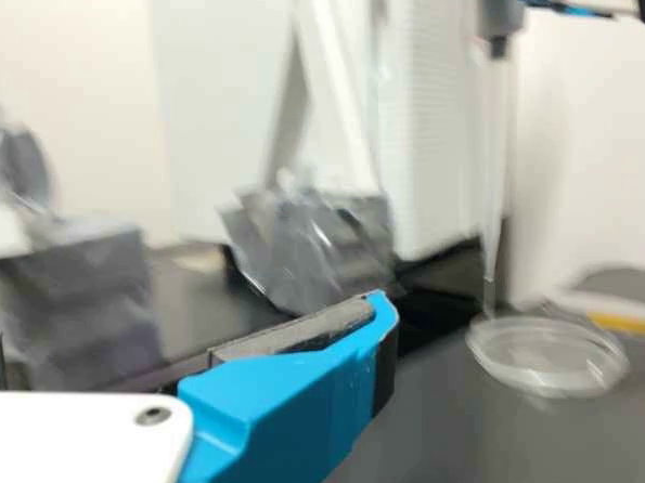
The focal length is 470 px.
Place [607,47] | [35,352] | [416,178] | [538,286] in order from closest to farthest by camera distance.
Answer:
[35,352], [416,178], [607,47], [538,286]

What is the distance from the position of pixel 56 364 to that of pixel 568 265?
653 millimetres

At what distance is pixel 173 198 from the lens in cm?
68.2

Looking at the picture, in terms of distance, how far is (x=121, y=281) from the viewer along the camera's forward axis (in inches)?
13.12

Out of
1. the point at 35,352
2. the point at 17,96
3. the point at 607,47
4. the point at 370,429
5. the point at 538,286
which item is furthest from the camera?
the point at 17,96

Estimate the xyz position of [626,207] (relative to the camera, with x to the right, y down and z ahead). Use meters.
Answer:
(0.403, -0.045, 0.632)

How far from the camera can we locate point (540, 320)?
375 mm

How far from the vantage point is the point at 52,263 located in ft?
1.00

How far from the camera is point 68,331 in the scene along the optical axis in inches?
12.41

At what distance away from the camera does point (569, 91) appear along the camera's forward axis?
646mm

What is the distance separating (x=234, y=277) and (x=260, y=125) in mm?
199

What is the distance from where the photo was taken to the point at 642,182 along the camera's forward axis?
0.61m

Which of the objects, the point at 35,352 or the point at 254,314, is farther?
the point at 254,314

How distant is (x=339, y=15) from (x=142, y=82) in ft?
2.71

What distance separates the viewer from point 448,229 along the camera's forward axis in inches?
20.65

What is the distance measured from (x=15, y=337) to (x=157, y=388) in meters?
0.10

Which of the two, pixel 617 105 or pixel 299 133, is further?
pixel 617 105

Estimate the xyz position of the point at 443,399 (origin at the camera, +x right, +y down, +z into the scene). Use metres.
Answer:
(0.076, 0.099, 0.296)

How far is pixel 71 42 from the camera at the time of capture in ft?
3.39

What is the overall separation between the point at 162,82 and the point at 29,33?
558mm

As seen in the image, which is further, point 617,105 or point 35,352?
point 617,105

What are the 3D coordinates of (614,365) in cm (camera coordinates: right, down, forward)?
(18.9, 8.1, 30.9)

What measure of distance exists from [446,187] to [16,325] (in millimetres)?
403
